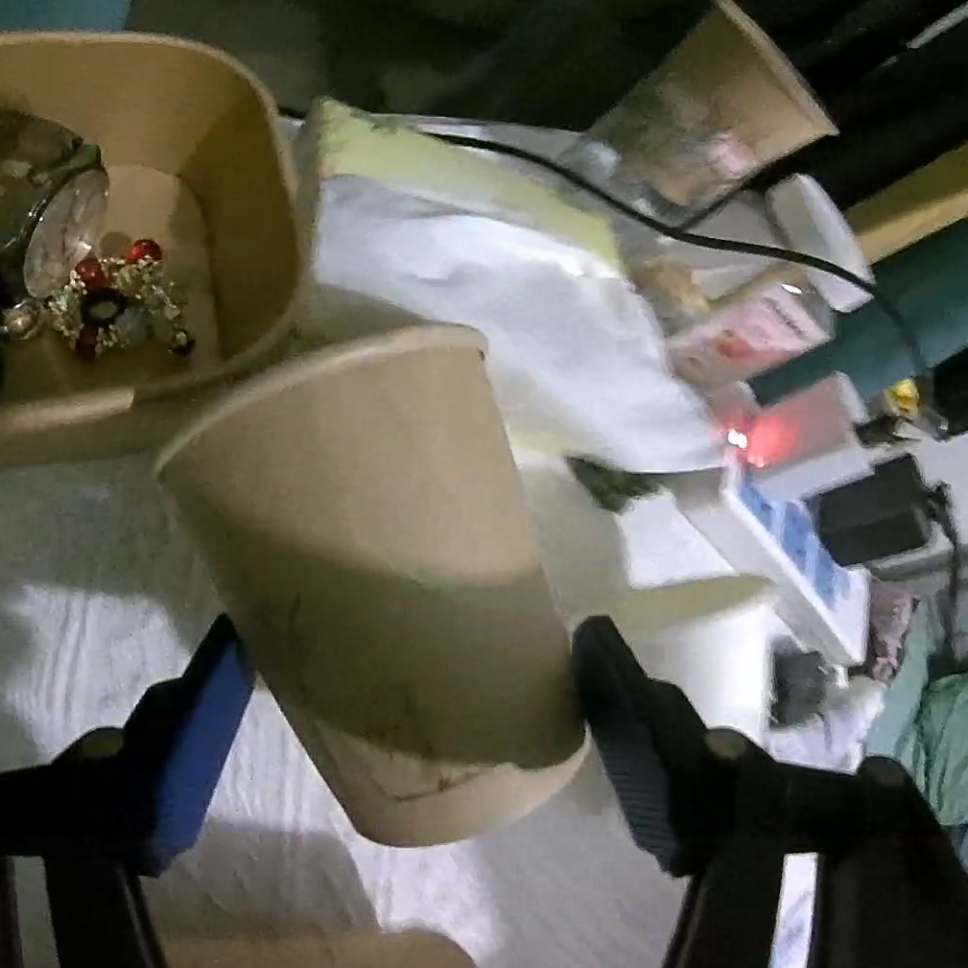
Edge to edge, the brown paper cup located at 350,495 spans 54 mm.
